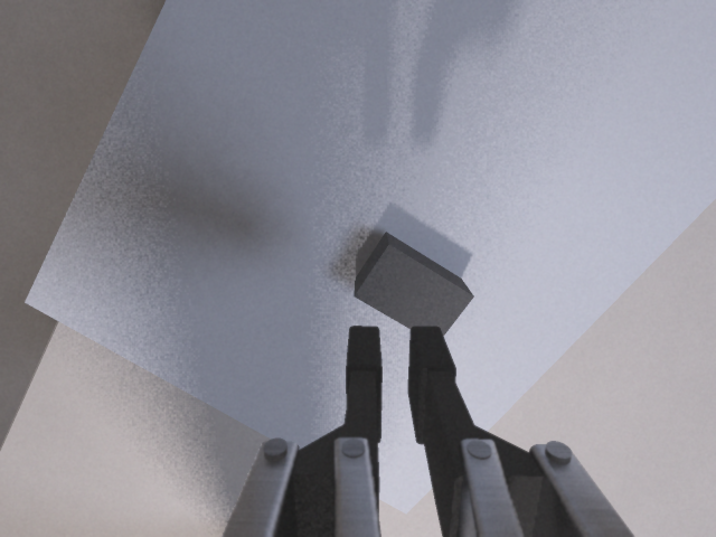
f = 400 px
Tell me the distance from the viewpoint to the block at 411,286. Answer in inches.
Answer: Its depth is about 8.8 inches.
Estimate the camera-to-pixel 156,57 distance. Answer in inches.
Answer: It's about 8.6 inches away.
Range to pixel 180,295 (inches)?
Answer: Estimated at 10.3 inches.
